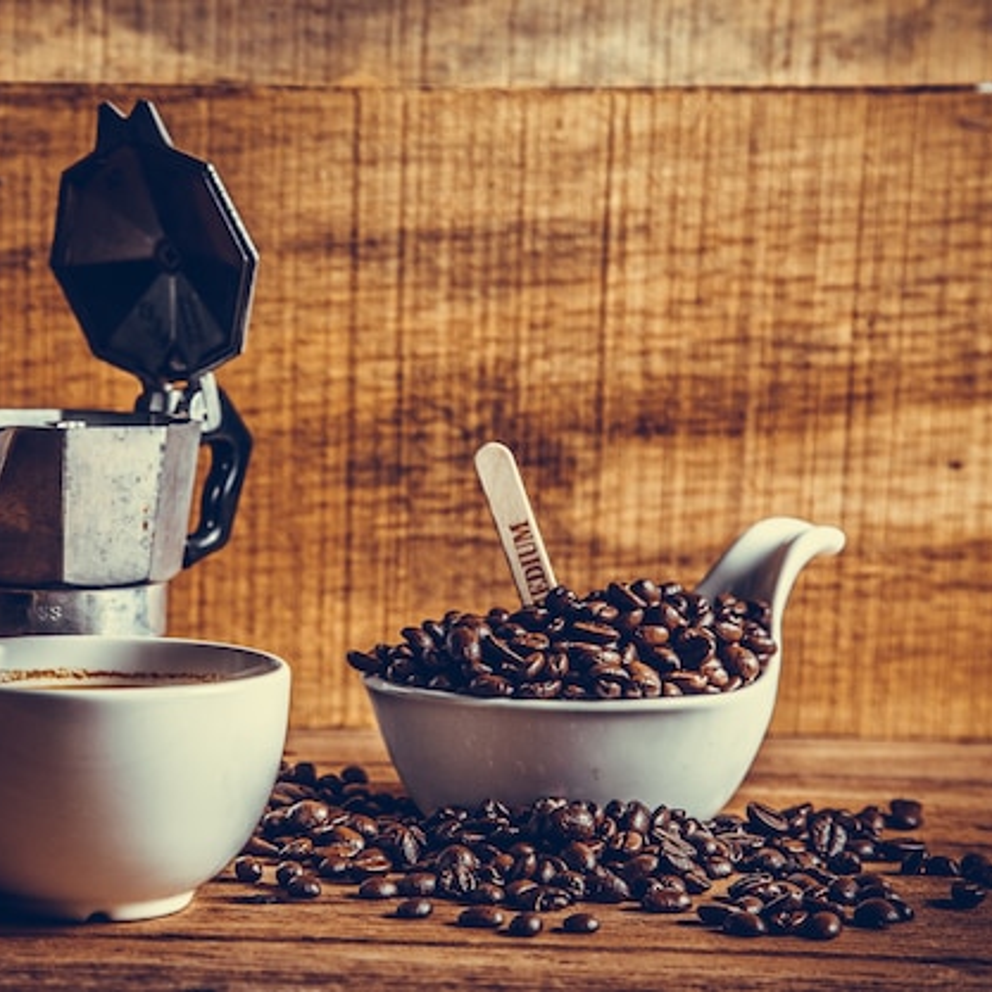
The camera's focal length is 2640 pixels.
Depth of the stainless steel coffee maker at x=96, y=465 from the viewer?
0.771 meters.
